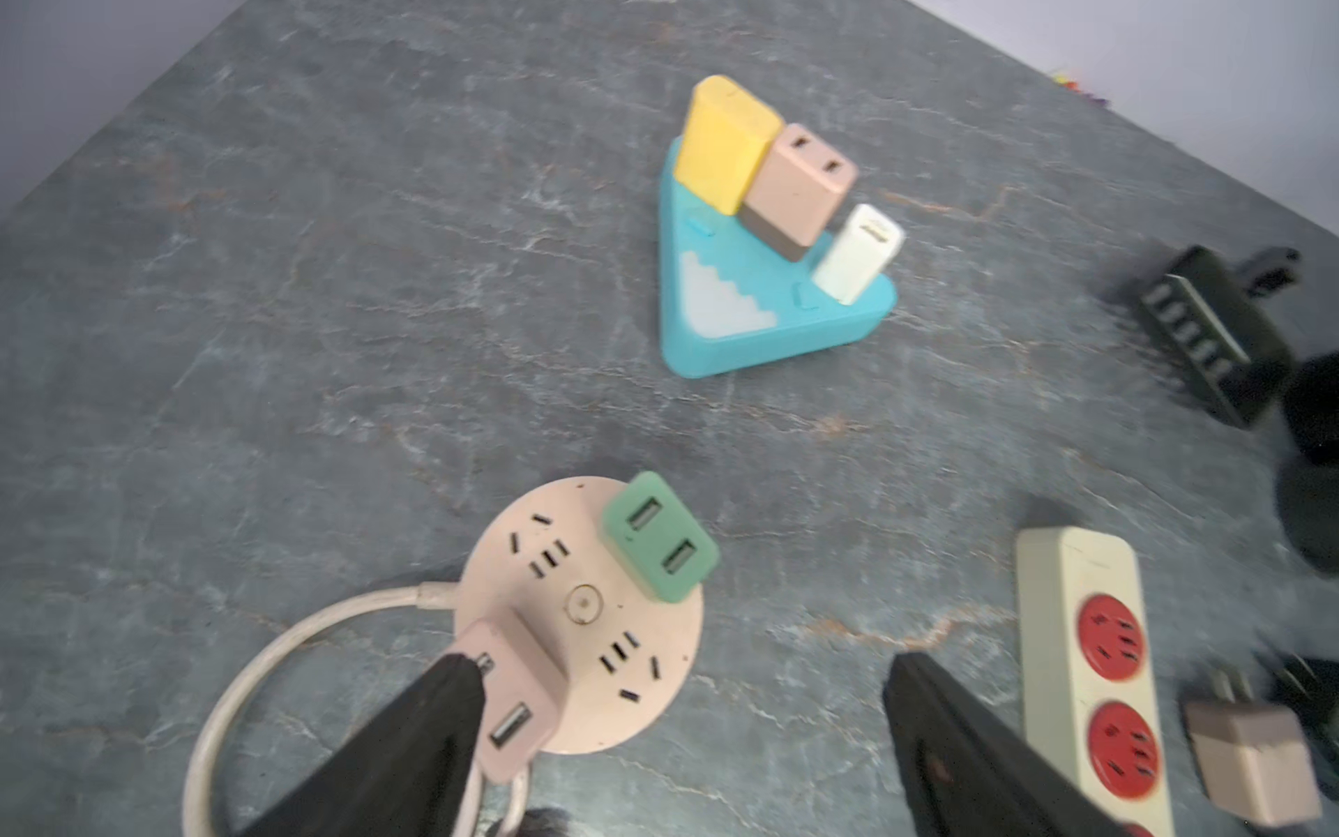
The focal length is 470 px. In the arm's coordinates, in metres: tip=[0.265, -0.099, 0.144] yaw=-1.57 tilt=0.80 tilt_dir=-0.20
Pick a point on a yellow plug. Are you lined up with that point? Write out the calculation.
Yellow plug: pixel (725, 144)
Spot straight below the gripper: (623, 624)
Gap right in the image ≈ 0.037 m
Gap up in the image ≈ 0.199 m
Image right, in the arm's axes = (cos(yaw), sin(yaw)) = (cos(-1.57), sin(-1.57)) = (0.001, -1.000)
Image up, in the arm's axes = (-sin(yaw), cos(yaw)) = (1.000, 0.001)
Move = gap right × image right + gap up × image up = 0.037 × (0.001, -1.000) + 0.199 × (1.000, 0.001) = (0.199, -0.037) m
New position = tip + move = (0.265, -0.099) + (0.199, -0.037) = (0.464, -0.136) m
Length of the move = √(0.199² + (-0.037)²) = 0.202 m
Lined up (within 0.02 m)? 0.202 ≥ 0.02, so no
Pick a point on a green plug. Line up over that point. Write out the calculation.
Green plug: pixel (657, 538)
Spot straight below the gripper: (623, 624)
Gap right in the image ≈ 0.006 m
Gap up in the image ≈ 0.030 m
Image right, in the arm's axes = (cos(yaw), sin(yaw)) = (cos(-1.57), sin(-1.57)) = (0.001, -1.000)
Image up, in the arm's axes = (-sin(yaw), cos(yaw)) = (1.000, 0.001)
Move = gap right × image right + gap up × image up = 0.006 × (0.001, -1.000) + 0.030 × (1.000, 0.001) = (0.030, -0.006) m
New position = tip + move = (0.265, -0.099) + (0.030, -0.006) = (0.295, -0.105) m
Length of the move = √(0.030² + (-0.006)²) = 0.031 m
Already lined up (within 0.02 m)? 0.031 ≥ 0.02, so no
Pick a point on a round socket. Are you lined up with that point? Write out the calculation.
Round socket: pixel (574, 630)
Spot straight below the gripper: (623, 624)
Gap right in the image ≈ -0.020 m
Gap up in the image ≈ -0.002 m
Image right, in the arm's axes = (cos(yaw), sin(yaw)) = (cos(-1.57), sin(-1.57)) = (0.001, -1.000)
Image up, in the arm's axes = (-sin(yaw), cos(yaw)) = (1.000, 0.001)
Move = gap right × image right + gap up × image up = -0.020 × (0.001, -1.000) + (-0.002) × (1.000, 0.001) = (-0.002, 0.020) m
New position = tip + move = (0.265, -0.099) + (-0.002, 0.020) = (0.263, -0.079) m
Length of the move = √((-0.002)² + 0.020²) = 0.02010 m
Lined up (within 0.02 m)? 0.02010 ≥ 0.02, so no
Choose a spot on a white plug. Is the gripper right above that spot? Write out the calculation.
White plug: pixel (854, 254)
Spot straight below the gripper: (623, 624)
Gap right in the image ≈ 0.101 m
Gap up in the image ≈ 0.154 m
Image right, in the arm's axes = (cos(yaw), sin(yaw)) = (cos(-1.57), sin(-1.57)) = (0.001, -1.000)
Image up, in the arm's axes = (-sin(yaw), cos(yaw)) = (1.000, 0.001)
Move = gap right × image right + gap up × image up = 0.101 × (0.001, -1.000) + 0.154 × (1.000, 0.001) = (0.154, -0.101) m
New position = tip + move = (0.265, -0.099) + (0.154, -0.101) = (0.419, -0.200) m
Length of the move = √(0.154² + (-0.101)²) = 0.184 m
Lined up (within 0.02 m)? 0.184 ≥ 0.02, so no
